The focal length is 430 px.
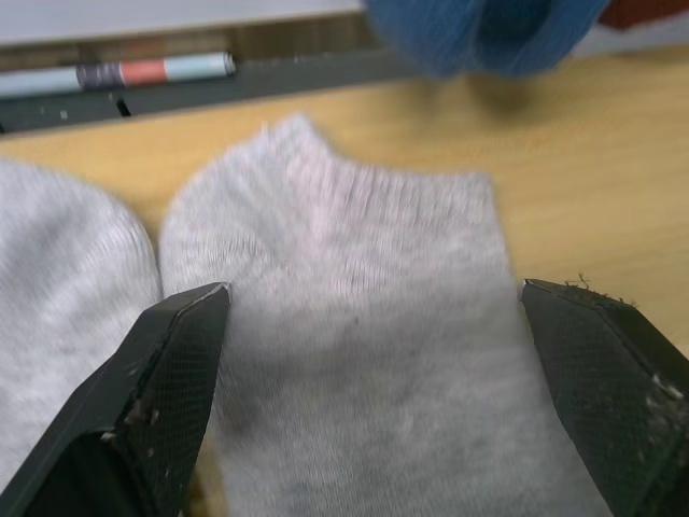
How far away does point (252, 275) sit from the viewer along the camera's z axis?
105 mm

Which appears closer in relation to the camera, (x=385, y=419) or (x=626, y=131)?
(x=385, y=419)

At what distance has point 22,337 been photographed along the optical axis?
0.323ft

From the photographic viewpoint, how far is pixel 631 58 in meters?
0.144

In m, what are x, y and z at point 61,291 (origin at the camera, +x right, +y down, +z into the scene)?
(-0.069, 0.009, 0.103)

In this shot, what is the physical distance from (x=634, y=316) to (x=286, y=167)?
86mm

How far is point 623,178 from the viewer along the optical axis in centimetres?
12.3

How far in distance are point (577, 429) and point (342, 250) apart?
0.063m

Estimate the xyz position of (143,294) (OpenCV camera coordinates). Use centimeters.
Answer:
(-4.9, 1.0, 10.4)

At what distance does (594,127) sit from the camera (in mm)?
129

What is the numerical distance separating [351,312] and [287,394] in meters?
0.024

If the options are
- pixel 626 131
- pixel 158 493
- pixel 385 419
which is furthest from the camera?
pixel 626 131

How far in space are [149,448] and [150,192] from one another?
7.7 centimetres

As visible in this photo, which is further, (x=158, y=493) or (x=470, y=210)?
(x=470, y=210)

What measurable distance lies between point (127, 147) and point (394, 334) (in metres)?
0.094

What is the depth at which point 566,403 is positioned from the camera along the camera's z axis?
0.081 m

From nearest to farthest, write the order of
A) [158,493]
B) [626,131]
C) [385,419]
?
[158,493] < [385,419] < [626,131]

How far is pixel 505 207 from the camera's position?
0.386ft

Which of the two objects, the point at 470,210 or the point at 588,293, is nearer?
the point at 588,293

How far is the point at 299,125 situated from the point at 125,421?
0.295 ft

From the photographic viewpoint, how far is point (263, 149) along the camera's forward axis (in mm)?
118

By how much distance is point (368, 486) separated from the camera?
88mm

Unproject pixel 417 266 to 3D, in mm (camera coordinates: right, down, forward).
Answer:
(19, 3, 106)
